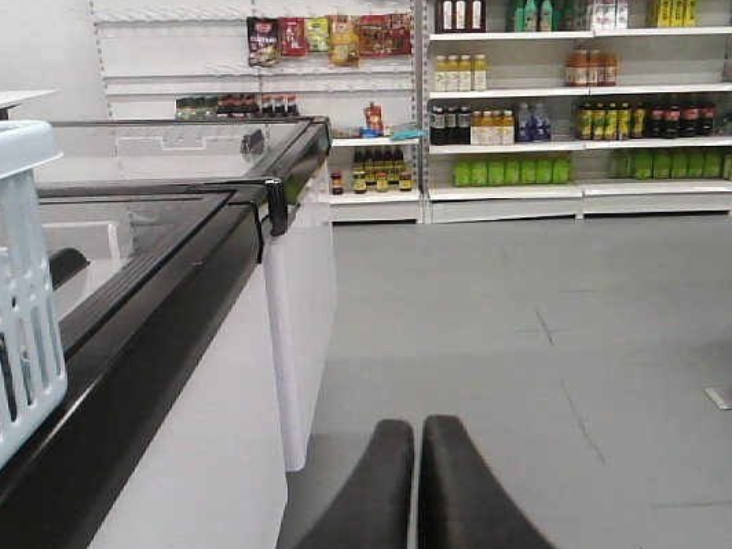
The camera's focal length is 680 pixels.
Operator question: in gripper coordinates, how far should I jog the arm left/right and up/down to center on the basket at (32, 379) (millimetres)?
193 mm to the left and 96 mm down

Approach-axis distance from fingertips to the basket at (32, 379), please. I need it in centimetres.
20.9 cm

